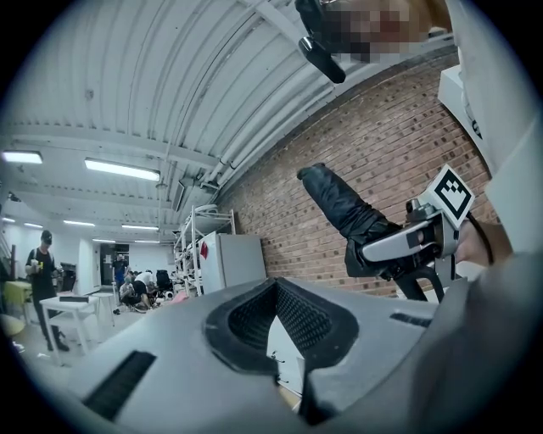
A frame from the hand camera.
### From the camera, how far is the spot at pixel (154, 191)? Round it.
Roughly 2.29 meters from the viewpoint.

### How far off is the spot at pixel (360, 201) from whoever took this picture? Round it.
0.18 meters from the camera.

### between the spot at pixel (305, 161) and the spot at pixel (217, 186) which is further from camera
The spot at pixel (217, 186) is further away.

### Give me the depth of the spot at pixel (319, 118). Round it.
That's 1.10 meters.

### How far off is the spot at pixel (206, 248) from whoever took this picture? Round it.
About 1.15 meters from the camera.

